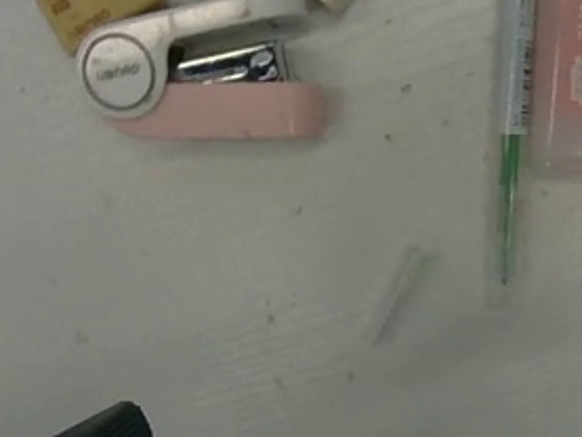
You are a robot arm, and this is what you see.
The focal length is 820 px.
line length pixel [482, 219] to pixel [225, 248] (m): 0.08
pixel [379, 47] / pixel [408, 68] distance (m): 0.01
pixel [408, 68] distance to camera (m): 0.25
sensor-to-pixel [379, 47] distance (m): 0.25
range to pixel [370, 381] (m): 0.26
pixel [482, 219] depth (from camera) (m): 0.25
